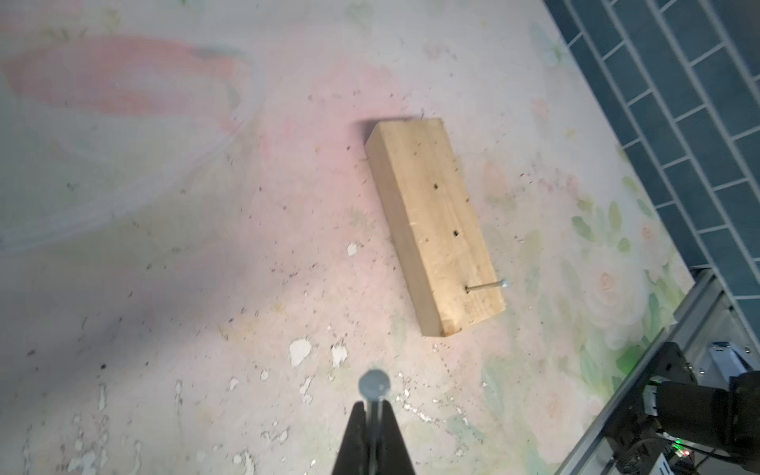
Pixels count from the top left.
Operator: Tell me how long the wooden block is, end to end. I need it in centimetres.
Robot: 20 centimetres
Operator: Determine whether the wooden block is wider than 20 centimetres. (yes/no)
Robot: No
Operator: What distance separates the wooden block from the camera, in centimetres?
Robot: 26 centimetres
